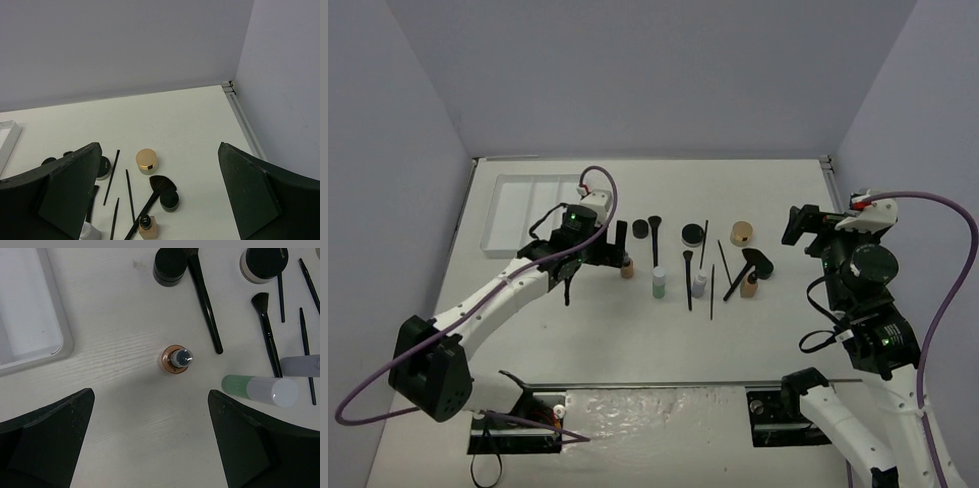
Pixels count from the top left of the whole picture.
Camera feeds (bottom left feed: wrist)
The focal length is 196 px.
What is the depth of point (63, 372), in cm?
27.5
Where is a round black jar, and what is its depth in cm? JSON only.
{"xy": [170, 267], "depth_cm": 26.0}
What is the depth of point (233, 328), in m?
0.30
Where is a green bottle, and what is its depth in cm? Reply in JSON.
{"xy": [250, 387], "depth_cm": 22.5}
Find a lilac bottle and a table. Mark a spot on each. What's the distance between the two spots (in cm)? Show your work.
Lilac bottle: pixel (300, 365), depth ≈ 27.1 cm
Table: pixel (120, 413), depth ≈ 28.4 cm
Offset across the image ≈ 26.3 cm
Depth offset = 28.4 − 27.1 = 1.3 cm
Total distance = √(offset across the image² + depth offset²) = √(26.3² + 1.3²) = 26.3 cm
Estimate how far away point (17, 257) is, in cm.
26.4
